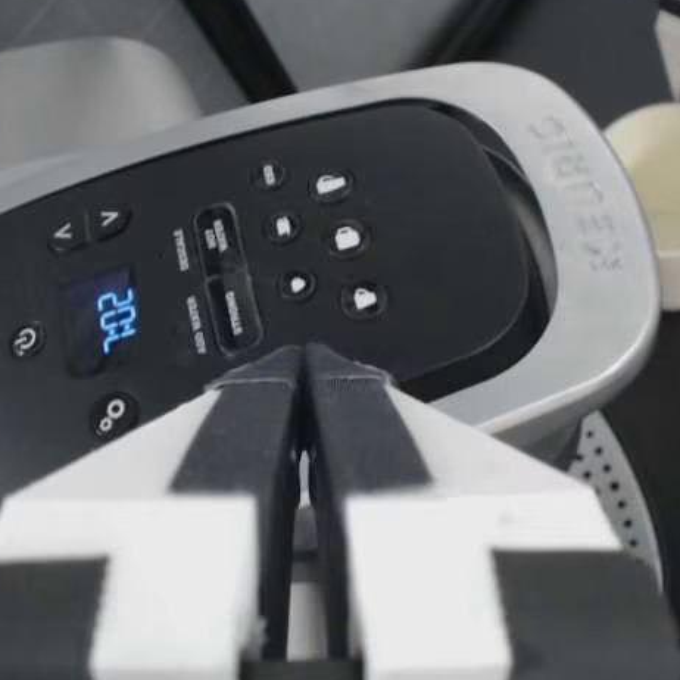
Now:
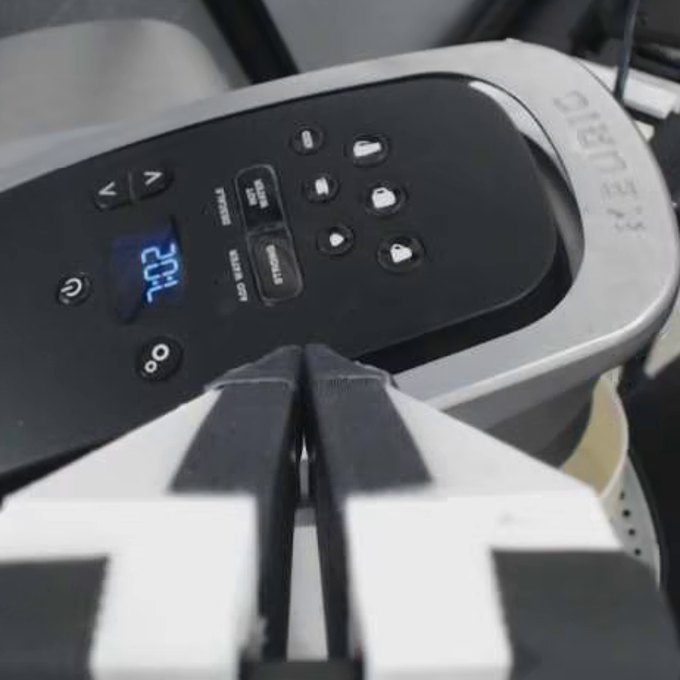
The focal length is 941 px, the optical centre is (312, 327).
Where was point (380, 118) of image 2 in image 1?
[346, 150]
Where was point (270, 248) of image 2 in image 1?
[229, 294]
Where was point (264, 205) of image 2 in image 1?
[223, 248]
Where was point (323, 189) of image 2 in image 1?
[284, 229]
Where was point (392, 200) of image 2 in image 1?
[356, 241]
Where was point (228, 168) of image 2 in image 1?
[188, 207]
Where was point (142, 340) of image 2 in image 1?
[96, 395]
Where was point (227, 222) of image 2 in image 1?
[185, 267]
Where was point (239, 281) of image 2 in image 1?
[197, 331]
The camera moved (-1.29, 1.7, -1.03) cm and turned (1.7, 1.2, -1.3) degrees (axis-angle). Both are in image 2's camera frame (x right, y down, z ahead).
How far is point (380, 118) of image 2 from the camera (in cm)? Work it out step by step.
In image 1: (346, 150)
Lens distortion: small
Corrected for the turn = (346, 150) rotated by (-1.7, -1.2, 1.3) degrees = (330, 179)
Disparity in y = 179 - 118 = 61 px
Pixels from centre = 179 - 327 = -148 px
Depth = (focal length · move down - pixels from centre · move ahead) / disparity = (941 · 1.7 - (-148) · (-1.03)) / 61 = (1599.7 - 152.44) / 61 = 1447.26 / 61 = 23.7 cm
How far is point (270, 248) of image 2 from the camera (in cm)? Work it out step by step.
In image 1: (229, 294)
Lens distortion: small
Corrected for the turn = (229, 294) rotated by (-1.7, -1.2, 1.3) degrees = (210, 320)
Disparity in y = 320 - 248 = 72 px
Pixels from centre = 320 - 327 = -7 px
Depth = (focal length · move down - pixels from centre · move ahead) / disparity = (941 · 1.7 - (-7) · (-1.03)) / 72 = (1599.7 - 7.21) / 72 = 1592.49 / 72 = 22.1 cm
